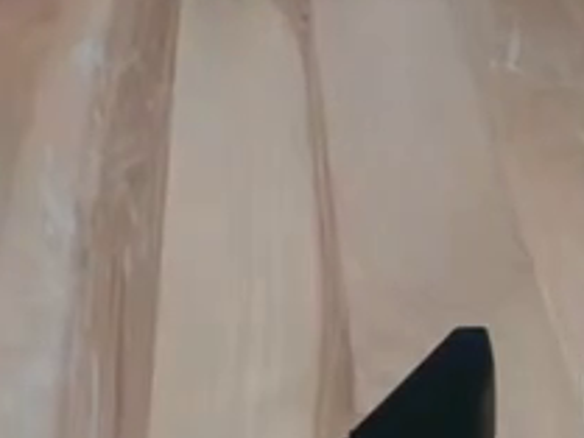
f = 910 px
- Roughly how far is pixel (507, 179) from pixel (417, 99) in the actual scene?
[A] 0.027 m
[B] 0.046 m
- B
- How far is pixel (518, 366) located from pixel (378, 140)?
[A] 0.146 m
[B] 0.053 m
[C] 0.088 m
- C
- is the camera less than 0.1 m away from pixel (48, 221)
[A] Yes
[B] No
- B
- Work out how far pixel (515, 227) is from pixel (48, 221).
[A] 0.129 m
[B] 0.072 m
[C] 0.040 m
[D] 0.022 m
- A
